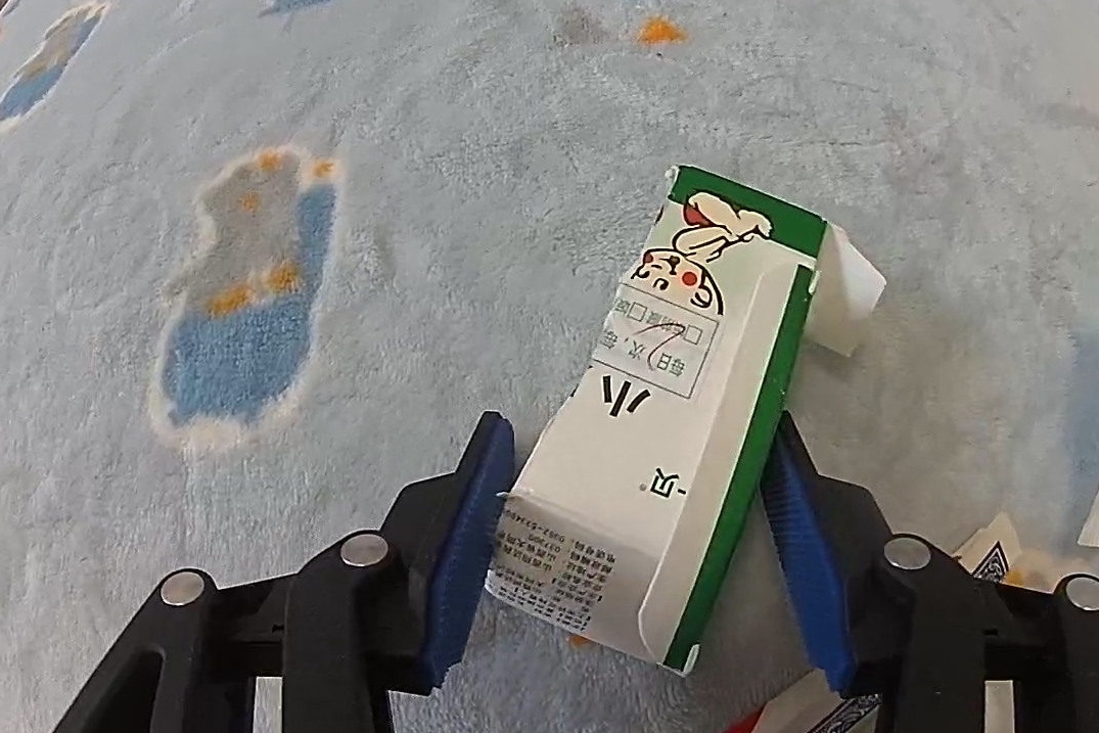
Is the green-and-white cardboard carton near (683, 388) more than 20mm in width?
Yes.
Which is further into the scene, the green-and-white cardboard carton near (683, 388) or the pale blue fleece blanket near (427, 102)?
That would be the pale blue fleece blanket.
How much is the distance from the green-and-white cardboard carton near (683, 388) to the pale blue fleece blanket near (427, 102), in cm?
11.8cm or so.
